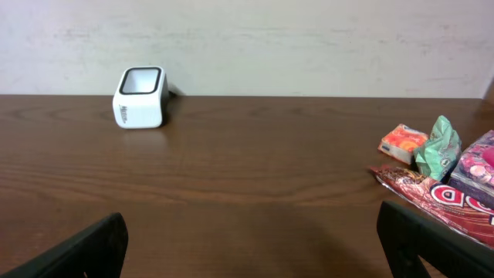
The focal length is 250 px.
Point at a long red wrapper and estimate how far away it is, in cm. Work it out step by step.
Location: (436, 198)
Endpoints: (431, 214), (447, 185)
Apparent size = √((447 − 431)² + (214 − 185)²) = 33 px
Real size ≈ 4.0 cm
Depth = focal length × real size ÷ apparent size = 250 × 4.0 ÷ 33 = 30.3 cm
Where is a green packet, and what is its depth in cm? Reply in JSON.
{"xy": [438, 154], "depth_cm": 33.4}
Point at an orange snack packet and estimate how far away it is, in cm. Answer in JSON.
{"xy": [405, 138], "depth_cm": 39.5}
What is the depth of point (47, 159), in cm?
40.3
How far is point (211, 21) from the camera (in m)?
0.519
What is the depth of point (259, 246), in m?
0.272
